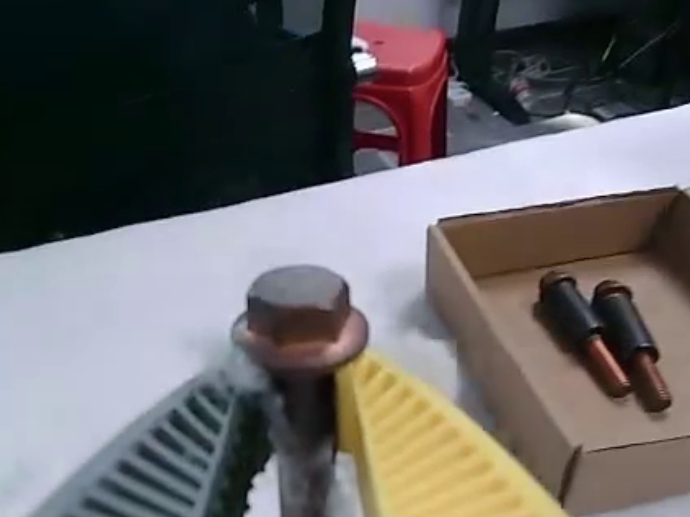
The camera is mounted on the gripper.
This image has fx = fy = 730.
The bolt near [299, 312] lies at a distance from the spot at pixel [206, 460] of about 0.030 meters.
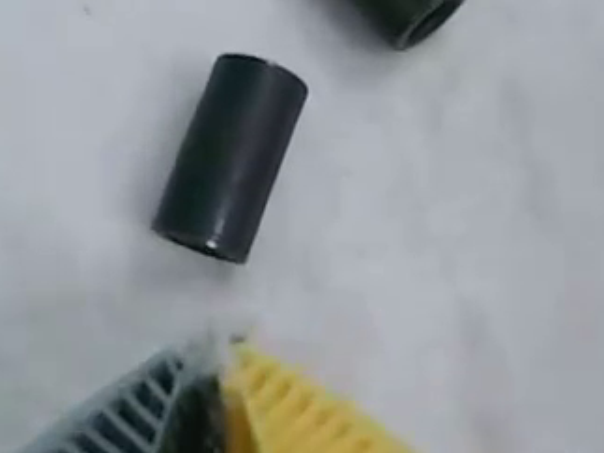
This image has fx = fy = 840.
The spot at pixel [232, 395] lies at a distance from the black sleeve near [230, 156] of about 0.043 meters.
